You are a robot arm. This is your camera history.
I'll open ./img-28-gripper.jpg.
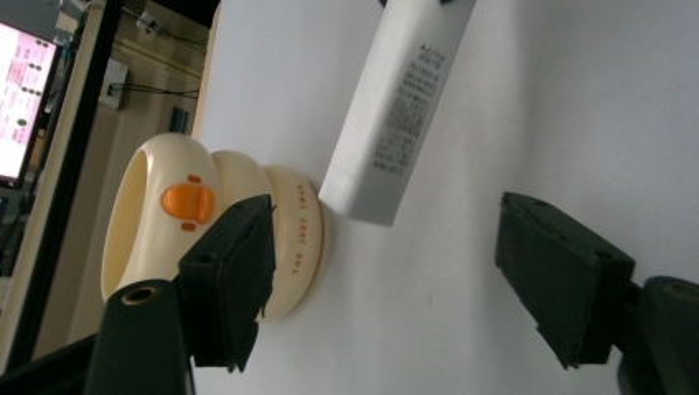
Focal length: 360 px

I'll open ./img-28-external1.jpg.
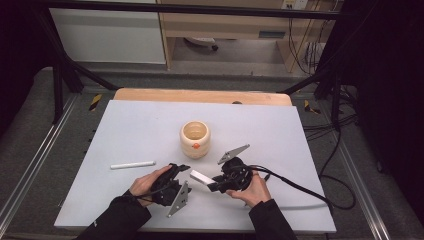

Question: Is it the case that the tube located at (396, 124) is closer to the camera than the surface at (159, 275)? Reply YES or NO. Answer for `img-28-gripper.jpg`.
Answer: YES

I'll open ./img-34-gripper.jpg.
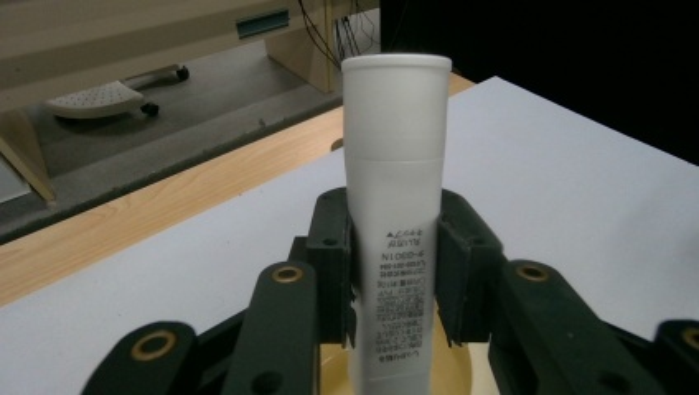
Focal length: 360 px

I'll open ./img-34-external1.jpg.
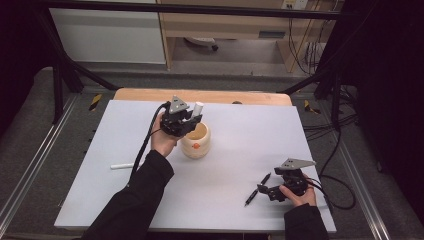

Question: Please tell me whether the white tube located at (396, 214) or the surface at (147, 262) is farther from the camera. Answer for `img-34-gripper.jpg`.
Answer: The surface at (147, 262)

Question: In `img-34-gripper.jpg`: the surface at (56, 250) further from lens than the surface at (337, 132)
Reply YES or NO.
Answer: NO

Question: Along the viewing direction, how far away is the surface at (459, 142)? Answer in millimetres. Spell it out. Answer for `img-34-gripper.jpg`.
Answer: Four hundred fourteen millimetres

